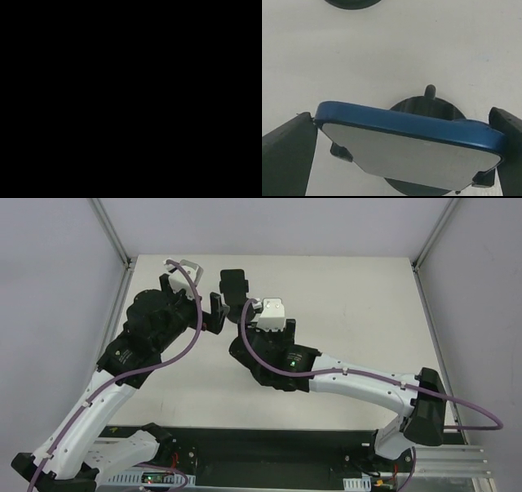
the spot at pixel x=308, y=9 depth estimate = 43.1 centimeters
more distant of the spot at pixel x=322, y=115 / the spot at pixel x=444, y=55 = the spot at pixel x=444, y=55
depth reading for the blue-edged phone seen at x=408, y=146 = 14.8 centimeters
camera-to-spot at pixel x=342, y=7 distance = 42.2 centimeters
